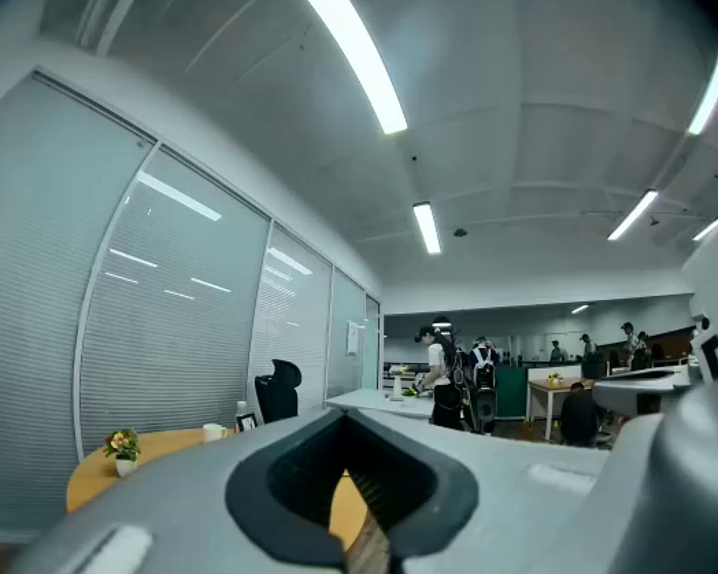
Q: Depth check: is the surface at (x=451, y=163) in front of the surface at (x=444, y=134) from the camera's point of view?
A: nope
Q: Next, the distance between the surface at (x=311, y=374) and the surface at (x=170, y=219).
A: 177 centimetres
Q: What's the camera depth reading for the surface at (x=510, y=358)?
A: 373 centimetres
Q: How far off is the surface at (x=311, y=374) from whoever took this picture?
A: 193 centimetres
